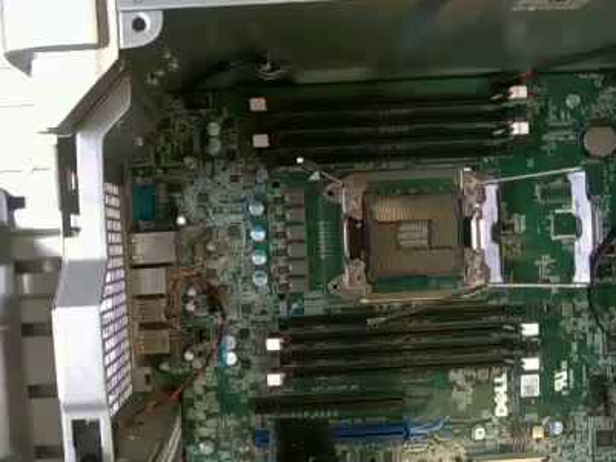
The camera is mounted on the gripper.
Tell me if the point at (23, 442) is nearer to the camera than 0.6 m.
yes

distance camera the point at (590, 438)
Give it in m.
0.370 m

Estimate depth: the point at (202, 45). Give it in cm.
26.3 cm

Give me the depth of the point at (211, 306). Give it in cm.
35.2 cm

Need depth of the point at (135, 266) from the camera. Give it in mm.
325 mm

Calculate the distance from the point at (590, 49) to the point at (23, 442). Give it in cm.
39.7 cm

